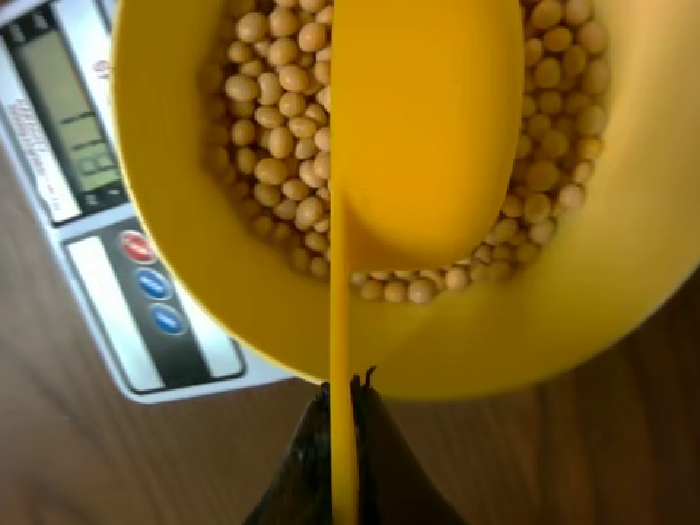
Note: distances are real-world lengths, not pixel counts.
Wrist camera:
A straight line from the spot at pixel column 661, row 407 to the spot at pixel column 115, row 232 would be 222 mm long.
Measured from the camera, the spot at pixel column 661, row 407 is 193 mm away.
The depth of the spot at pixel column 445, row 76 is 85 mm.
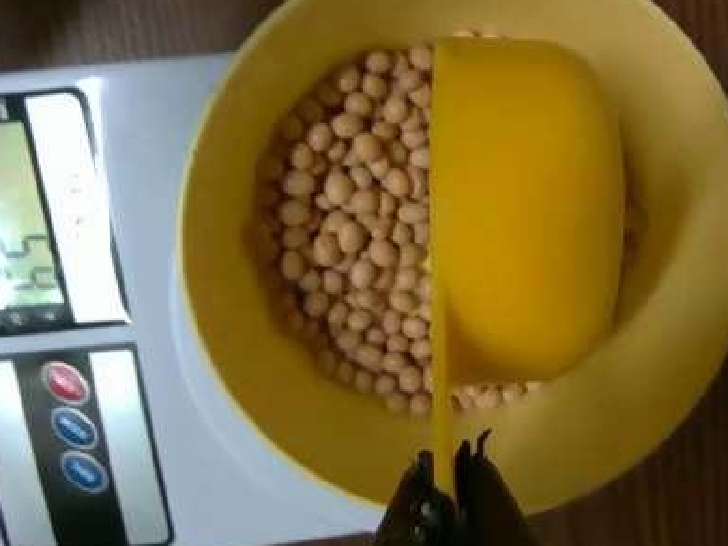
A straight line from the spot at pixel column 259, row 324 to the spot at pixel column 678, row 479 would be 175 mm long.
Measured from the camera, the spot at pixel column 678, row 479 is 222 mm away.
The depth of the spot at pixel column 579, row 318 is 94 mm.
